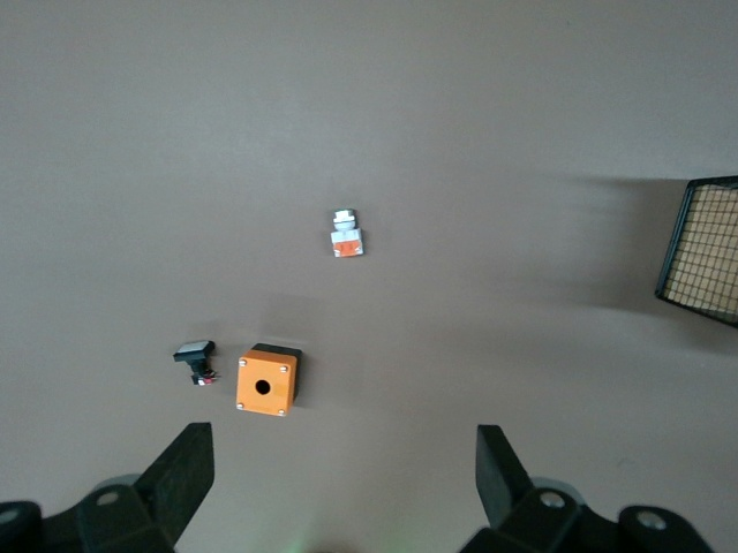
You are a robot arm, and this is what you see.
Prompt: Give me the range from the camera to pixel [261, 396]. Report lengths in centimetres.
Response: 61.1 centimetres

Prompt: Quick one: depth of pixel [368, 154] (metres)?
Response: 0.601 metres

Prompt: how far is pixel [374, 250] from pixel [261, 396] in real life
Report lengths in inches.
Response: 10.0 inches

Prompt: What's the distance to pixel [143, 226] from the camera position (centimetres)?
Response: 64.9 centimetres

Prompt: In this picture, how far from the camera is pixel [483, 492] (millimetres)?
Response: 141 millimetres

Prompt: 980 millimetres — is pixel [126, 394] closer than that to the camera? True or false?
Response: true

